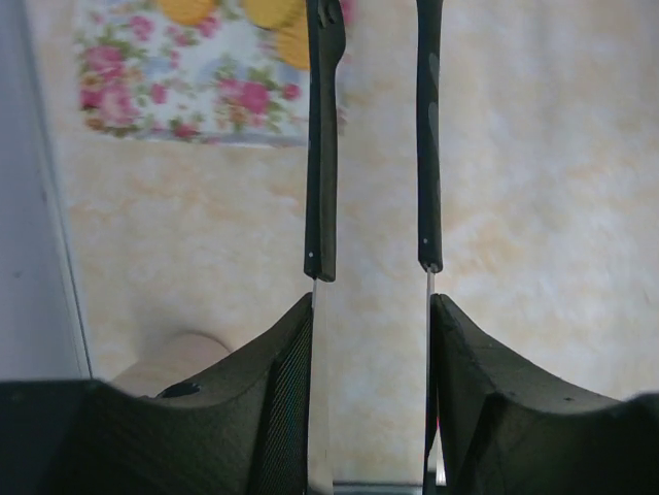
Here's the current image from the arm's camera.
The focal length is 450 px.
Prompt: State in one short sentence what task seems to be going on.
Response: A gripper seems to be reaching over a table to handle some of the objects on it.

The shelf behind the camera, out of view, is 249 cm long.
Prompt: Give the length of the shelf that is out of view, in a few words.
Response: 249 cm

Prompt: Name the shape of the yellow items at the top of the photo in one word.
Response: Round

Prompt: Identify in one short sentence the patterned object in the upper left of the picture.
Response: It is a white mat or cloth with a pink floral print.

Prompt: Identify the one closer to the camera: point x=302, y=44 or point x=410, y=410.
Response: point x=302, y=44

